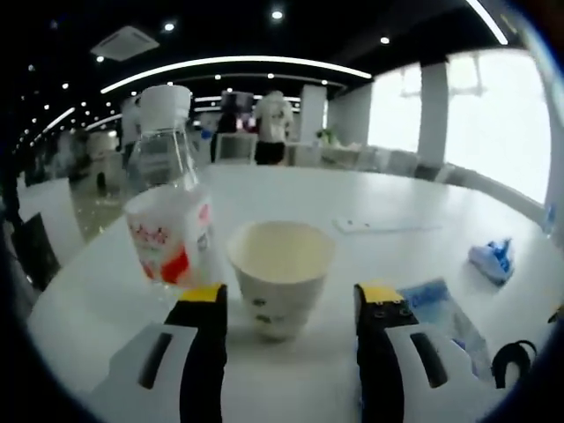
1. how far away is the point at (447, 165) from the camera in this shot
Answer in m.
0.943 m, roughly.
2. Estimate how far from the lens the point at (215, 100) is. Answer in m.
That's 4.622 m.
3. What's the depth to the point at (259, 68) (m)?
3.768 m from the camera.
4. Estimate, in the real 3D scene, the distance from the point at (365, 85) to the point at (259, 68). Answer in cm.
Approximately 272.3 cm.
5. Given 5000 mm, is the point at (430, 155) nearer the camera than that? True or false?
True
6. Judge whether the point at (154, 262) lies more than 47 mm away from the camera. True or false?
True
